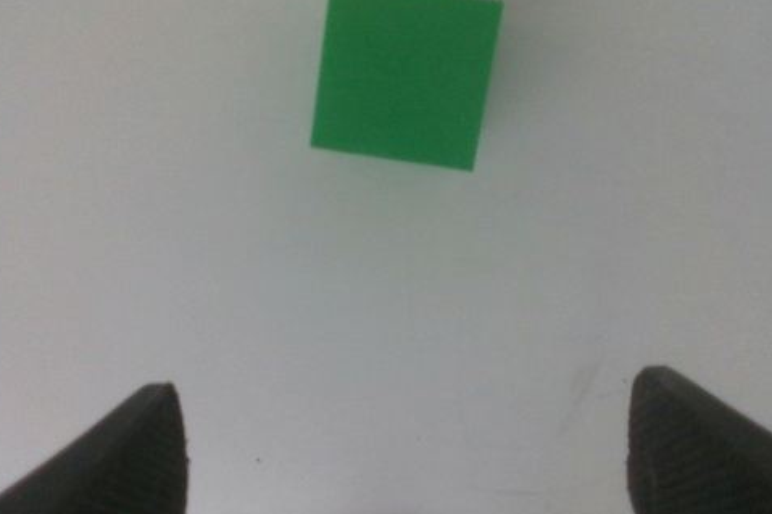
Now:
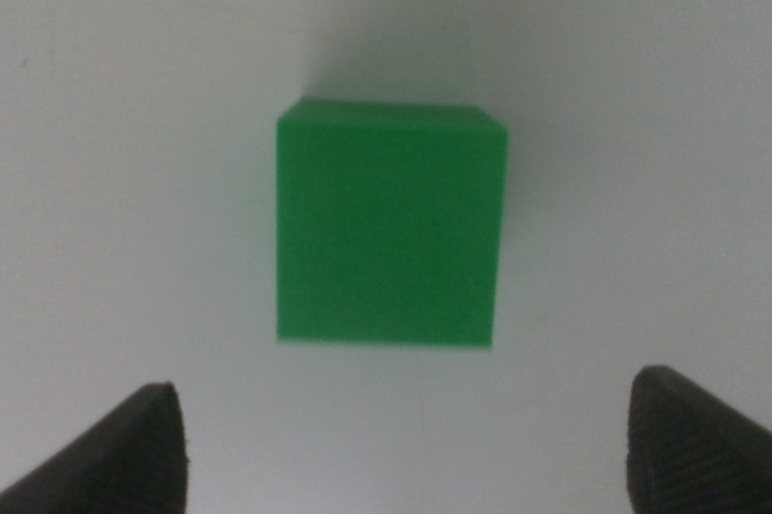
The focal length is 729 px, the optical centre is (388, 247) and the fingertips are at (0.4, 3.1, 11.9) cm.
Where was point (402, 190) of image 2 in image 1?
[417, 39]
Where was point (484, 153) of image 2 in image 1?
[479, 13]
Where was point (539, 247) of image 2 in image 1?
[520, 136]
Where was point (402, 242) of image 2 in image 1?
[413, 79]
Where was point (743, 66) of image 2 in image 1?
[691, 3]
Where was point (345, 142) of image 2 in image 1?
out of view
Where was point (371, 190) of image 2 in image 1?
[395, 36]
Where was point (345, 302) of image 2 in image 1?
[366, 123]
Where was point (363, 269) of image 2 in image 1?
[382, 98]
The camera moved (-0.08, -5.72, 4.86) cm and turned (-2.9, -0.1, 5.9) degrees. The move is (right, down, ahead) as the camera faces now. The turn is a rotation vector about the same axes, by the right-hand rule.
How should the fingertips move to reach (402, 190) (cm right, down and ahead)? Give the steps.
Match in image 1: (417, 39)
Lens distortion: small
Corrected for the turn = (417, 39) rotated by (2.9, 0.1, -5.9) degrees = (395, -3)
Disparity in y = -3 - 190 = -193 px
Pixels from centre = -3 - 247 = -250 px
Depth = (focal length * move down - pixels from centre * move ahead) / disparity = (729 * (-5.72) - (-250) * 4.86) / (-193) = (-4169.88 - (-1215)) / (-193) = -2954.88 / (-193) = 15.3 cm
Right of the camera = (x - centre x) * depth / focal length = (402 - 388) * 15.3 / 729 = 0.3 cm
Down from the camera = (y - centre y) * depth / focal length = (190 - 247) * 15.3 / 729 = -1.2 cm
Offset = (right, down, depth) - fingertips = (0.3, -1.2, 15.3) - (0.4, 3.1, 11.9) = (-0.1, -4.3, 3.4) cm
Would the fingertips close on that exact spot? no
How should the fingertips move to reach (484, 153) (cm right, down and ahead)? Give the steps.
Match in image 1: (479, 13)
Lens distortion: small
Corrected for the turn = (479, 13) rotated by (2.9, 0.1, -5.9) degrees = (455, -37)
Disparity in y = -37 - 153 = -190 px
Pixels from centre = -37 - 247 = -284 px
Depth = (focal length * move down - pixels from centre * move ahead) / disparity = (729 * (-5.72) - (-284) * 4.86) / (-190) = (-4169.88 - (-1380.24)) / (-190) = -2789.64 / (-190) = 14.7 cm
Right of the camera = (x - centre x) * depth / focal length = (484 - 388) * 14.7 / 729 = 1.9 cm
Down from the camera = (y - centre y) * depth / focal length = (153 - 247) * 14.7 / 729 = -1.9 cm
Offset = (right, down, depth) - fingertips = (1.9, -1.9, 14.7) - (0.4, 3.1, 11.9) = (1.5, -5.0, 2.8) cm
Would the fingertips close on that exact spot? no
